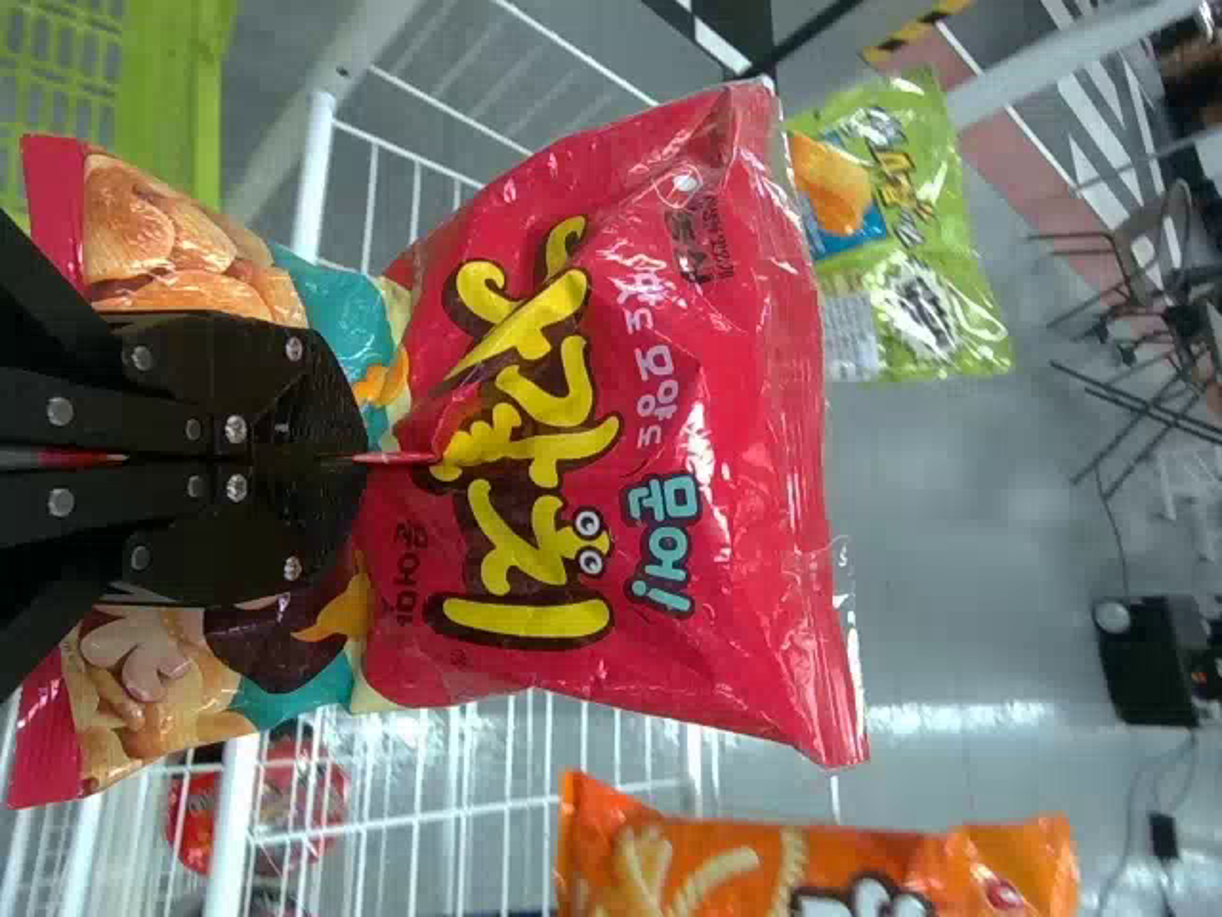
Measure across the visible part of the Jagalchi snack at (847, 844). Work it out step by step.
Actual span ≈ 22.6 cm
Edge pixels: (558, 844), (1072, 844)
Apparent span = 1072 - 558 = 514 px
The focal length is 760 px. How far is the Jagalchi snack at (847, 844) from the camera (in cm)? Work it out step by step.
Depth = focal length · actual span / apparent span = 760 · 22.6 / 514 = 33.4 cm
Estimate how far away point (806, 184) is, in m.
0.39
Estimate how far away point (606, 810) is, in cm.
37.1
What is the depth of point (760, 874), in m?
0.32
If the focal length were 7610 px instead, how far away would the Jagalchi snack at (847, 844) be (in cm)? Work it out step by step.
Depth = focal length · actual span / apparent span = 7610 · 22.6 / 514 = 334.6 cm
